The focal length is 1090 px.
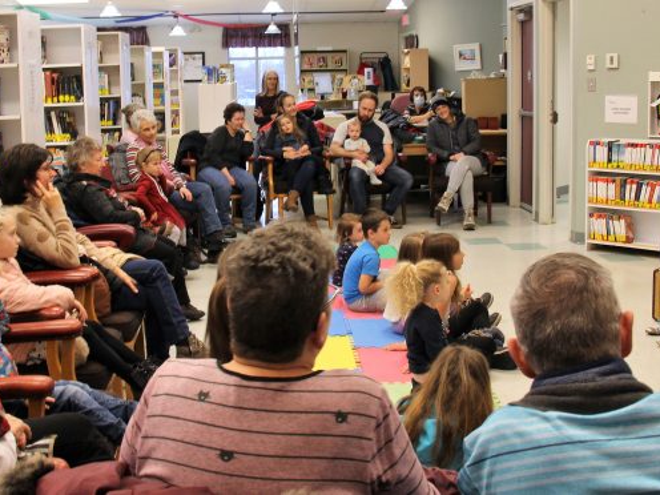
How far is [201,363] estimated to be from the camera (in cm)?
200

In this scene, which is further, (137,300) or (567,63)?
(567,63)

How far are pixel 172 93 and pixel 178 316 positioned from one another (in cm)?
1080

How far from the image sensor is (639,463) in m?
1.81

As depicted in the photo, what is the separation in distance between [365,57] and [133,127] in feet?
48.8

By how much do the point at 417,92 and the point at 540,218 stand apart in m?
3.78

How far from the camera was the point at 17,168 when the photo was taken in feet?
15.2

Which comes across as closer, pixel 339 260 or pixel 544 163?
pixel 339 260

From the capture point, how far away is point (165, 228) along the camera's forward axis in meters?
7.33

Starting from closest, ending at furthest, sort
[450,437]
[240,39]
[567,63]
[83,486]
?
[83,486], [450,437], [567,63], [240,39]

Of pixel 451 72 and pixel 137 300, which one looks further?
pixel 451 72

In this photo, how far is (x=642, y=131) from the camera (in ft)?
27.9

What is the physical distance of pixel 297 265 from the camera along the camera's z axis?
194cm

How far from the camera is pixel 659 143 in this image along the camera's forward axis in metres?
8.19

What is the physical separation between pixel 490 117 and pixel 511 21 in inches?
46.8

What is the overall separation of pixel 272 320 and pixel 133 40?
21150mm

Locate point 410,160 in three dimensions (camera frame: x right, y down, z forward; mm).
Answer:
(860, -932, 11655)

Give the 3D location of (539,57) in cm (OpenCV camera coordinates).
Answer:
(189, -172, 989)

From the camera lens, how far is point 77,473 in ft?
6.46

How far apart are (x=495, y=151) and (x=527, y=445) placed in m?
10.1

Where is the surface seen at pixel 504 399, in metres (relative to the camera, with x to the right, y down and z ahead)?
(0.76, 0.66, 4.75)

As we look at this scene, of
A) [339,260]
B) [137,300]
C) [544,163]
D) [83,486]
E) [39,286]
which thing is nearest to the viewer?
[83,486]

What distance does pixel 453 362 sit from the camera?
2.89 metres
